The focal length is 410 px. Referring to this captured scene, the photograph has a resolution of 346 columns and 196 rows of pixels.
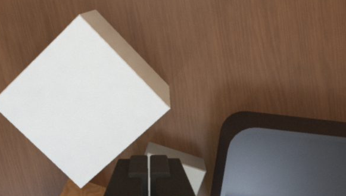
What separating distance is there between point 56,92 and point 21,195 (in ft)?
0.540

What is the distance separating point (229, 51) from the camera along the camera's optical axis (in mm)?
389

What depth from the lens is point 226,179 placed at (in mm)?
368

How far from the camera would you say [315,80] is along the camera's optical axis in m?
0.398

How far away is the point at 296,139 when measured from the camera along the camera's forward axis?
16.15 inches

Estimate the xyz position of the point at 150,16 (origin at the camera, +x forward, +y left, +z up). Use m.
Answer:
(0.379, 0.021, 0.076)

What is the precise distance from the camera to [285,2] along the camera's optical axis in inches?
14.91

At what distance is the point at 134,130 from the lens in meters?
0.325

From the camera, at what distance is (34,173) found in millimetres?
417

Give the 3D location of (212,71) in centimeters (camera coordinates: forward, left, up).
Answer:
(39.4, -3.8, 2.5)

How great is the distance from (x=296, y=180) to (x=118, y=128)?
0.202m

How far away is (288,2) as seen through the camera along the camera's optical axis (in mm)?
379

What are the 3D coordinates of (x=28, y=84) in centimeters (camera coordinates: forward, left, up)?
(31.4, 11.3, 1.0)

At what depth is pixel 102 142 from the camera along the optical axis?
1.074 ft
